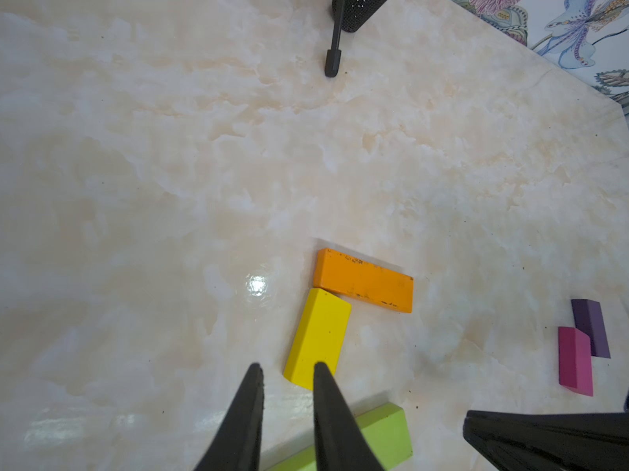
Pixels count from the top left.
- depth of the small purple block at pixel (591, 325): 34 cm
- depth of the magenta block at pixel (573, 360): 31 cm
- depth of the surface at (478, 159): 34 cm
- depth of the surface at (412, 420): 22 cm
- depth of the surface at (170, 107): 18 cm
- depth of the surface at (135, 137): 17 cm
- 3D dist the magenta block at pixel (573, 360) to the surface at (13, 158): 51 cm
- the small purple block at pixel (591, 325) to the surface at (326, 329) straight line: 35 cm
